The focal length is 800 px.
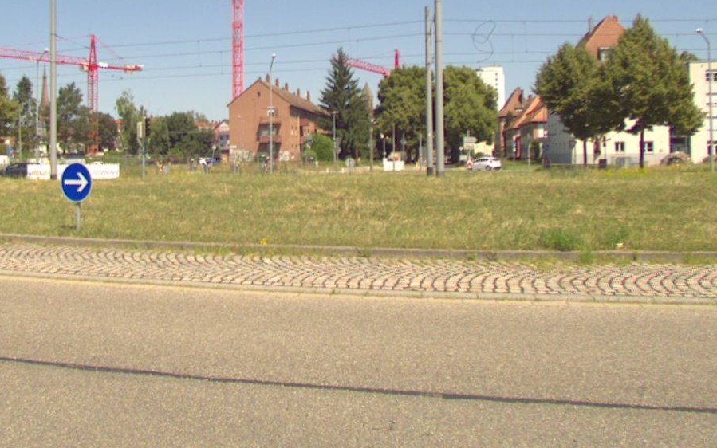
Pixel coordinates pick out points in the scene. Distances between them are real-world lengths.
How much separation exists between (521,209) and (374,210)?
8.98ft

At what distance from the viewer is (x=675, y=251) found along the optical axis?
10.0 m

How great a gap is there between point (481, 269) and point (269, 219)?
5120 mm

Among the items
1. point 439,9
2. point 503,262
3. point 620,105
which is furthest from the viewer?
point 620,105

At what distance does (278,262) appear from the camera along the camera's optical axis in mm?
9580

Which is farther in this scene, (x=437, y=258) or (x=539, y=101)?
(x=539, y=101)

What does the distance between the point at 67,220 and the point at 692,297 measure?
32.3ft

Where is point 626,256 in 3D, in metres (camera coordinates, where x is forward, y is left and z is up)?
(9.92, -2.95, -0.31)

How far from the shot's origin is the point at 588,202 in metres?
17.5

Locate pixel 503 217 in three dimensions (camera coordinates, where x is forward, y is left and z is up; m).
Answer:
(14.08, -2.33, 0.15)

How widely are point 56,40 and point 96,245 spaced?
28.2m

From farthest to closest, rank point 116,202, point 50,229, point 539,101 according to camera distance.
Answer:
point 539,101, point 116,202, point 50,229

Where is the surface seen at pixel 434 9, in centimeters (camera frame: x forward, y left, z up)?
(3358, -307, 865)

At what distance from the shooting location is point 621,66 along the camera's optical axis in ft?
218

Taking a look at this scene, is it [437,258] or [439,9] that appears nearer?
[437,258]

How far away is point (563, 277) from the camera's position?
8.86 meters

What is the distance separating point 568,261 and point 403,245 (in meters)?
1.85

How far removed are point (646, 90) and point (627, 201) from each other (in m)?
50.1

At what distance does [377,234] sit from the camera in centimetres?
1085

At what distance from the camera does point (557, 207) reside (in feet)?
51.9

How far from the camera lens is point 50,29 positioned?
35.2 metres

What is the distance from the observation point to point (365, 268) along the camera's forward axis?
9.43 meters

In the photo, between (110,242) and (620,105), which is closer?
(110,242)
